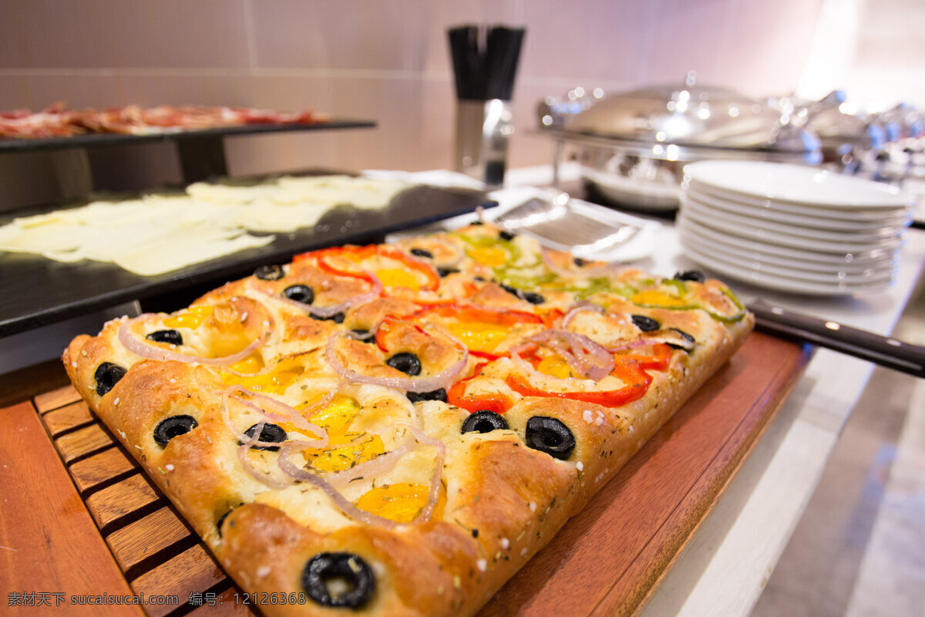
The black utensil in holder @ (482, 98), length end to end?
(1) 15 centimeters (2) 23 centimeters
2
The white plate @ (796, 185), length end to end?
(1) 64 centimeters (2) 23 centimeters (3) 32 centimeters (4) 45 centimeters
2
Can I get the width of the black utensil in holder @ (482, 98)?
(1) 80 centimeters (2) 37 centimeters (3) 8 centimeters (4) 17 centimeters
3
What distance separates the white plate @ (796, 185) from the camera?
(1) 359 centimeters (2) 62 centimeters (3) 200 centimeters (4) 112 centimeters
2
How far away does the black utensil in holder @ (482, 98) sit from the point where this was shot?
(1) 163 centimeters (2) 94 centimeters
2
